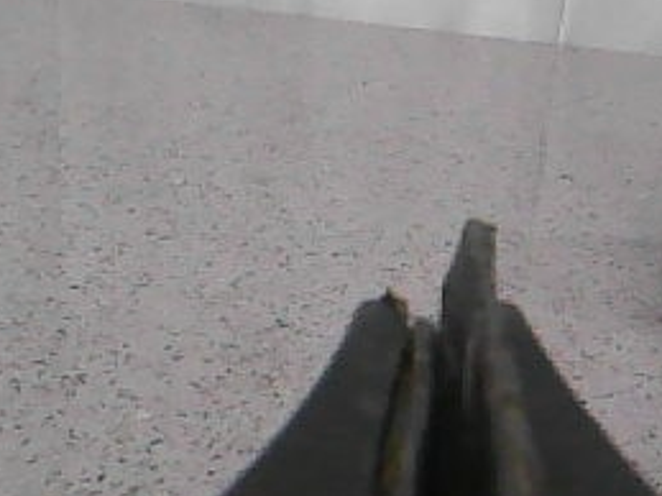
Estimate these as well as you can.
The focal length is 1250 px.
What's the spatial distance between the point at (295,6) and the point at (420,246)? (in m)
0.388m.
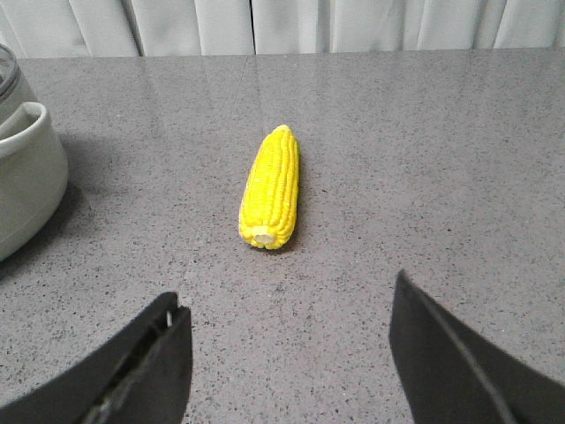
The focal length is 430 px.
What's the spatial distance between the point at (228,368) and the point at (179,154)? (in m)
0.288m.
